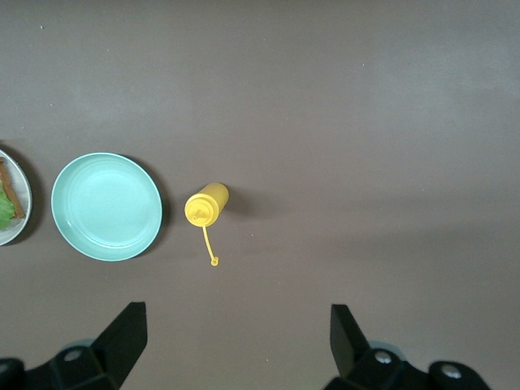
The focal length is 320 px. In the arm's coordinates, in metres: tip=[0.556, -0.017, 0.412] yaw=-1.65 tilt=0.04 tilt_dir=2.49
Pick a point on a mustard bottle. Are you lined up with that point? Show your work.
Mustard bottle: pixel (205, 204)
Where the gripper would land: (259, 194)
Offset right in the image ~ -0.069 m
Offset up in the image ~ 0.010 m (measured parallel to the ground, though from here the point appears below the landing spot)
Image right, in the arm's axes = (cos(yaw), sin(yaw)) = (cos(-1.65), sin(-1.65)) = (-0.079, -0.997)
Image up, in the arm's axes = (-sin(yaw), cos(yaw)) = (0.997, -0.079)
Move = offset right * image right + offset up * image up = -0.069 * (-0.079, -0.997) + 0.010 * (0.997, -0.079) = (0.015, 0.068) m
Goal = tip + move = (0.556, -0.017) + (0.015, 0.068) = (0.571, 0.051) m
Length of the move = sqrt(0.015**2 + 0.068**2) = 0.070 m
Lined up (within 0.02 m)? 0.070 >= 0.02, so no
